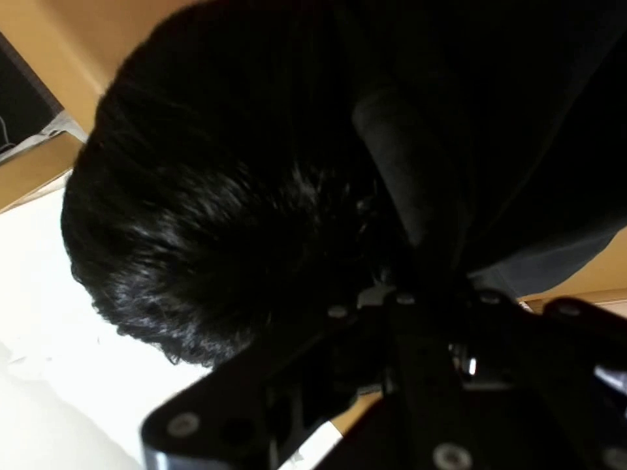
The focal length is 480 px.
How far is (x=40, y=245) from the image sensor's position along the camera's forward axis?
1.421m

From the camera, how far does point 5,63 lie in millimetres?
2055

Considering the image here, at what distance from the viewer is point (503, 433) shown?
0.273 feet

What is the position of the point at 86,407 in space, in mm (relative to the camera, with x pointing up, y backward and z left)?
(-784, -2224, 1025)

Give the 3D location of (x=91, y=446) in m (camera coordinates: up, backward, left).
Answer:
(-1.010, -2.336, 1.056)

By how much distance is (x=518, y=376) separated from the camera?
0.308 ft

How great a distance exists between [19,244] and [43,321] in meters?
0.422

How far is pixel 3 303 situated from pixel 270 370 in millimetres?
2051

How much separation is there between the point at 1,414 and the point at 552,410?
2.564m

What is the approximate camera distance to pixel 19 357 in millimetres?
2101

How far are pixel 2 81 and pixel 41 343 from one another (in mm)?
1136

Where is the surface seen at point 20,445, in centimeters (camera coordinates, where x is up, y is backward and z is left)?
(-91.6, -214.6, 126.9)

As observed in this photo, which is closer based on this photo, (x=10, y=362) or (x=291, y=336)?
(x=291, y=336)

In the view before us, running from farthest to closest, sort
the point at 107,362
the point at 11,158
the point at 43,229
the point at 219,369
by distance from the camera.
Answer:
1. the point at 107,362
2. the point at 43,229
3. the point at 11,158
4. the point at 219,369

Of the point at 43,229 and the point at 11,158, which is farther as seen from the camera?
the point at 43,229

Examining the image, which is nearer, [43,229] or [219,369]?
[219,369]

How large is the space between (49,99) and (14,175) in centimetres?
139.8

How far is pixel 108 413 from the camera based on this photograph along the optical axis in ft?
7.086

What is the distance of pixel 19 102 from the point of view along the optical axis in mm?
2170

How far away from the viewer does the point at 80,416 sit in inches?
91.46

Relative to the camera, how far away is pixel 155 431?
0.083 meters

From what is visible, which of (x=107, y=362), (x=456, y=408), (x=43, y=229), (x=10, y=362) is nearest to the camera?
(x=456, y=408)

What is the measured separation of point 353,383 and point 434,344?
0.031 metres
